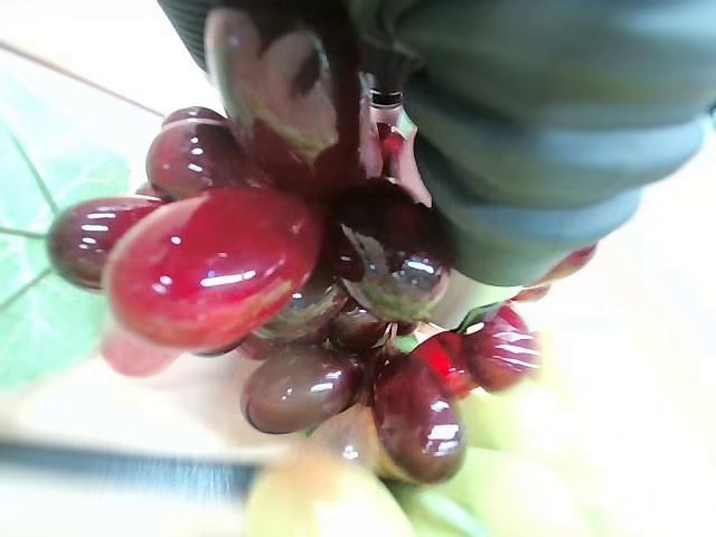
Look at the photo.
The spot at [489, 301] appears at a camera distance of 3.3 in.
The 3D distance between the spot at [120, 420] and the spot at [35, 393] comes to 1.0 in.
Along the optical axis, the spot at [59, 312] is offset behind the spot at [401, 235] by 1.7 in.
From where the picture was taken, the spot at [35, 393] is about 4.0 in away.
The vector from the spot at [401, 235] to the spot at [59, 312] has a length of 4.6 in.
